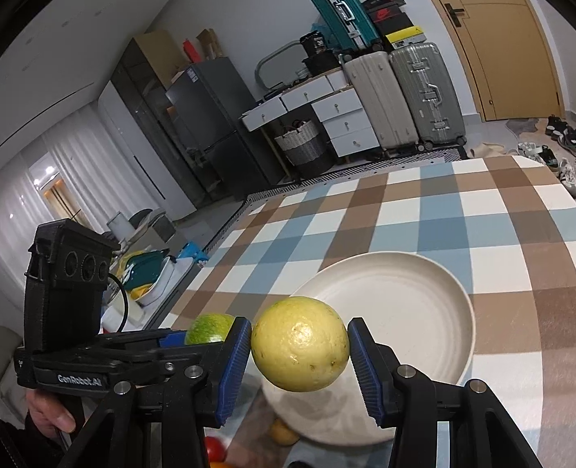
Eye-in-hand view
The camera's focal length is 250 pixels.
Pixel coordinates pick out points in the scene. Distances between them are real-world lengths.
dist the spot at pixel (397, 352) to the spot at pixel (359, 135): 6.3 ft
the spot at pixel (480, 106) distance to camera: 5.1 ft
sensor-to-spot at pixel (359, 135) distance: 6.0 ft
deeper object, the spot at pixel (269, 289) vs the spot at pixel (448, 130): the spot at pixel (448, 130)
